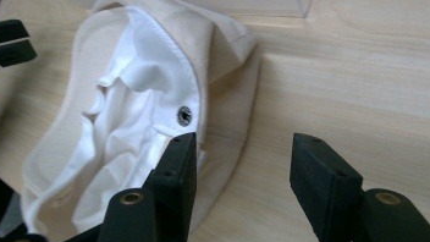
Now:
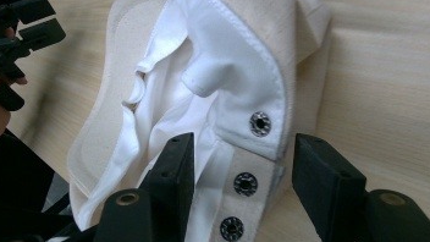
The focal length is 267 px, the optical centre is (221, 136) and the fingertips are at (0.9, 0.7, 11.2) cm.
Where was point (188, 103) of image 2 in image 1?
[141, 112]
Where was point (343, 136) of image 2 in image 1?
[271, 140]
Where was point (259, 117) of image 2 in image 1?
[184, 111]
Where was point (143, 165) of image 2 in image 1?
[98, 168]
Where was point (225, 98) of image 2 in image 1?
[159, 96]
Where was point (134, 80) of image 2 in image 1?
[95, 93]
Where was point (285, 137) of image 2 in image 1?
[201, 125]
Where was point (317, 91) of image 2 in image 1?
[247, 101]
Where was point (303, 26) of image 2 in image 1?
[222, 44]
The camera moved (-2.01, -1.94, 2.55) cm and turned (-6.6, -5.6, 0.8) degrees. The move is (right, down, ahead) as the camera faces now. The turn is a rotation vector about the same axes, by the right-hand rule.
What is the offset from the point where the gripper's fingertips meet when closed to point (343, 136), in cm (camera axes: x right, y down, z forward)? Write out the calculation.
In image 1: (271, 140)
Lens distortion: small
With the camera's turn undone = (271, 140) rotated by (6.6, 5.6, -0.8) degrees = (299, 108)
Shift in x = 299 - 343 = -44 px
Pixels from centre = 299 - 221 = 78 px
Depth = (focal length * move right - pixels from centre * move ahead) / shift = (267 * (-2.01) - 78 * 2.55) / (-44) = (-536.67 - 198.9) / (-44) = -735.57 / (-44) = 16.7 cm
Right of the camera = (x - centre x) * depth / focal length = (343 - 221) * 16.7 / 267 = 7.6 cm
Down from the camera = (y - centre y) * depth / focal length = (136 - 136) * 16.7 / 267 = 0.0 cm
From the fingertips = (right, down, depth) - fingertips = (7.6, 0.0, 16.7) - (0.9, 0.7, 11.2) = (6.7, -0.7, 5.5) cm
If I closed now, would that point be between the fingertips? no
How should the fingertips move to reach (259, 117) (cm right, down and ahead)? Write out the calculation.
In image 1: (184, 111)
Lens distortion: small
With the camera's turn undone = (184, 111) rotated by (6.6, 5.6, -0.8) degrees = (209, 80)
Shift in x = 209 - 259 = -50 px
Pixels from centre = 209 - 221 = -12 px
Depth = (focal length * move right - pixels from centre * move ahead) / shift = (267 * (-2.01) - (-12) * 2.55) / (-50) = (-536.67 - (-30.6)) / (-50) = -506.07 / (-50) = 10.1 cm
Right of the camera = (x - centre x) * depth / focal length = (259 - 221) * 10.1 / 267 = 1.4 cm
Down from the camera = (y - centre y) * depth / focal length = (117 - 136) * 10.1 / 267 = -0.7 cm
From the fingertips = (right, down, depth) - fingertips = (1.4, -0.7, 10.1) - (0.9, 0.7, 11.2) = (0.5, -1.4, -1.1) cm
If I closed now, would that point be between the fingertips? maybe
